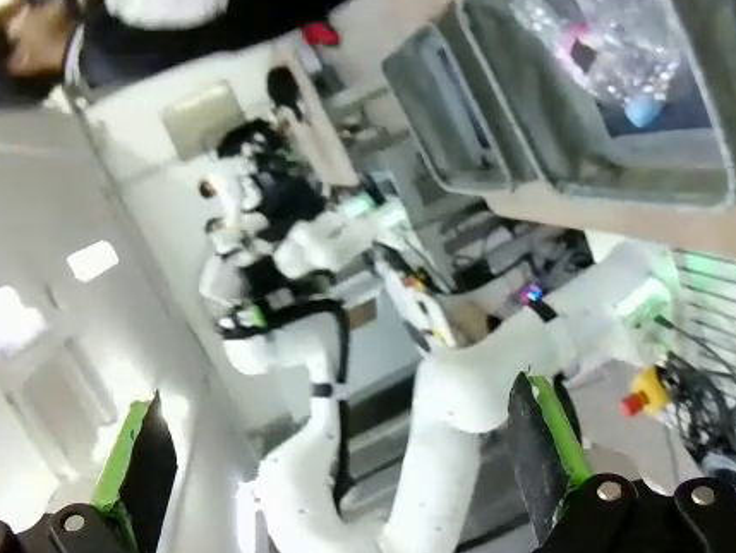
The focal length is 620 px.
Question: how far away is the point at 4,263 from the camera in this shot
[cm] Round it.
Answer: 283 centimeters

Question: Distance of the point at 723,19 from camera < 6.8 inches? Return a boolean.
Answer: false

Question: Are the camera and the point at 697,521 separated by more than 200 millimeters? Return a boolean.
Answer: false

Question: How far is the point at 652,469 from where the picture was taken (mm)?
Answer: 3217 millimeters

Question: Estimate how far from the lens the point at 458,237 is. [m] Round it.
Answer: 2.46 meters

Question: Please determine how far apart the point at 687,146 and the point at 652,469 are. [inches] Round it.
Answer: 129 inches

